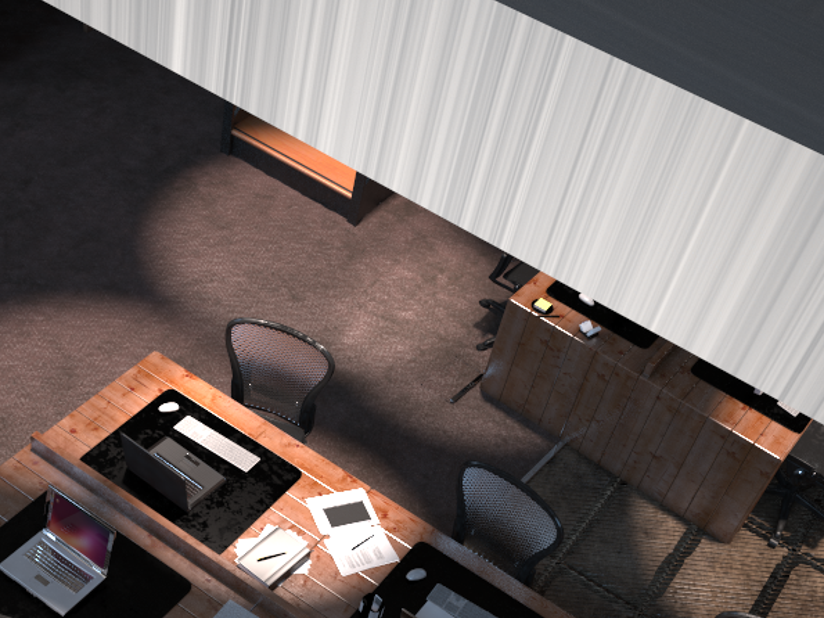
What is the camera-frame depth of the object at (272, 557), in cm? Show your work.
Edges: (293, 534), (253, 576)
Actual size across the line of sight ~ 26.1 cm
Size in pixels = sqrt((293 - 253)**2 + (576 - 534)**2) = 58 px
Focal length ~ 1230 px
Depth = focal length * actual size / size in pixels = 1230 * 26.1 / 58 = 553.5 cm
